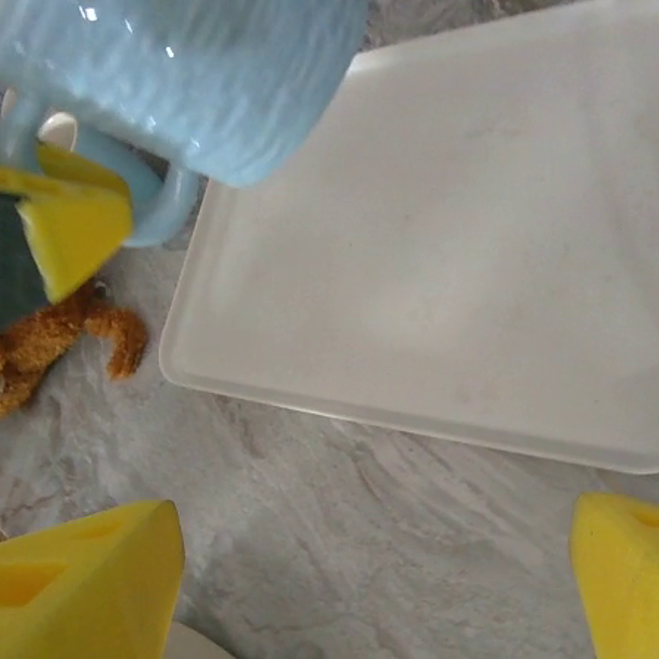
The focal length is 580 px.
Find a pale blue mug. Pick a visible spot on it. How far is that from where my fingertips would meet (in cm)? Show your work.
Where the fingertips would meet: at (376, 524), depth ~ 9.3 cm
Pale blue mug: at (206, 59), depth ~ 15.5 cm
Forward = object depth - fingertip depth = 15.5 - 9.3 = 6.2 cm
Right of the fingertips ~ -4.5 cm
Down from the fingertips ~ -10.3 cm
Distance = sqrt(forward**2 + right**2 + down**2) = sqrt(6.2**2 + (-4.5)**2 + (-10.3)**2) = 12.8 cm
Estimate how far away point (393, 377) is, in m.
0.35
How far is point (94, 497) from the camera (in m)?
0.46
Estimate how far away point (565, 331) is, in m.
0.30
